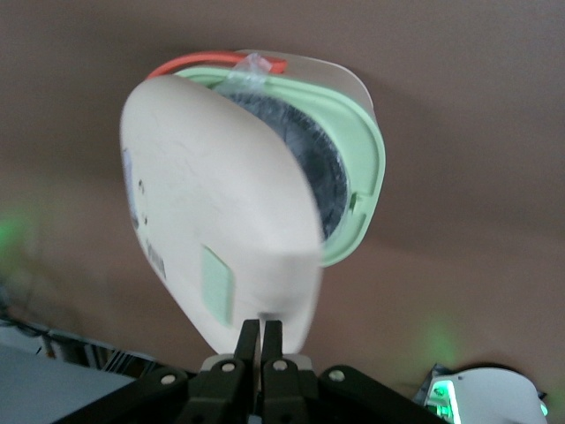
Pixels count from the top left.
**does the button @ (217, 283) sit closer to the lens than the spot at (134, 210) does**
yes

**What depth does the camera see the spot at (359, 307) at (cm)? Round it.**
54 cm

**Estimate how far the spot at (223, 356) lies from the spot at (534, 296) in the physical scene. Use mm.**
511 mm

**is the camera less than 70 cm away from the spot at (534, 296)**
yes

